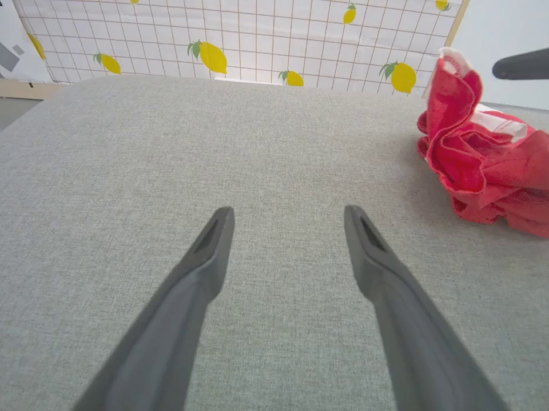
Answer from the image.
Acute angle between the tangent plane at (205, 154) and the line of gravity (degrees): 90
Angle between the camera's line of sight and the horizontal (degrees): 51
